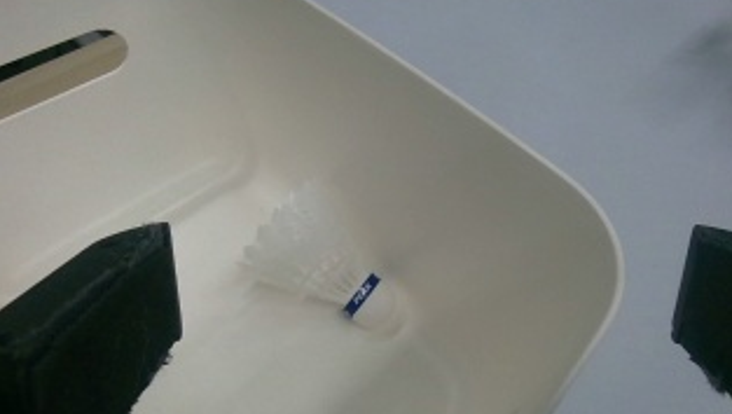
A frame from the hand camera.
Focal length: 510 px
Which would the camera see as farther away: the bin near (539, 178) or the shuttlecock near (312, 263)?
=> The shuttlecock
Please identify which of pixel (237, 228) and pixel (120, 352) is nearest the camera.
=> Pixel (120, 352)
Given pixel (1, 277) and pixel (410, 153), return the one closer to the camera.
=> Pixel (410, 153)
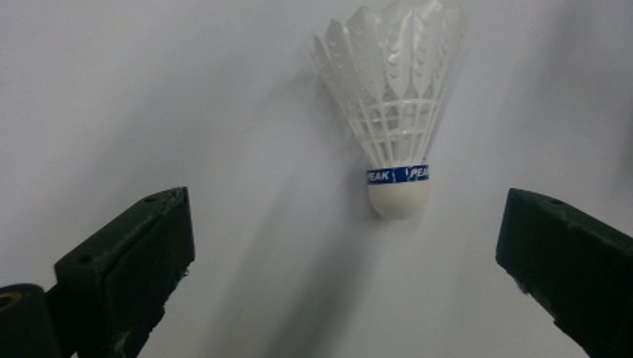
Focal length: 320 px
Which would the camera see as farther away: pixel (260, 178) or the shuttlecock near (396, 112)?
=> Pixel (260, 178)
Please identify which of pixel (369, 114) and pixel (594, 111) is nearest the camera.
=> Pixel (369, 114)
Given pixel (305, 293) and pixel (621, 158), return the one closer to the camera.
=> Pixel (305, 293)
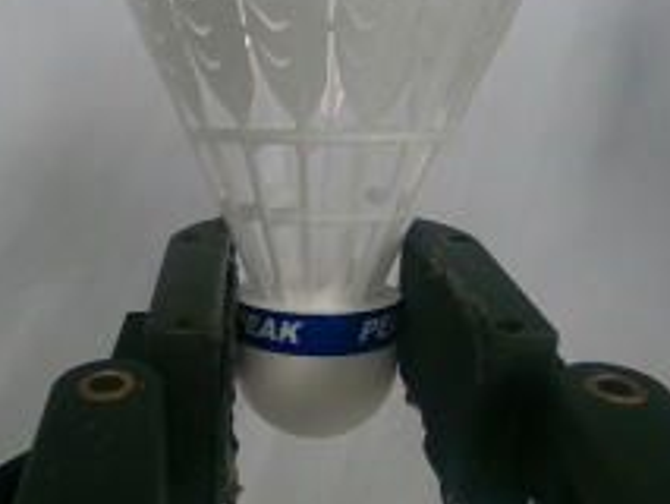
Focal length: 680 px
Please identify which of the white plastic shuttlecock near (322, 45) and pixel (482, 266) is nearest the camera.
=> The white plastic shuttlecock near (322, 45)
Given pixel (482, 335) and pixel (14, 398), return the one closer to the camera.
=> Pixel (482, 335)
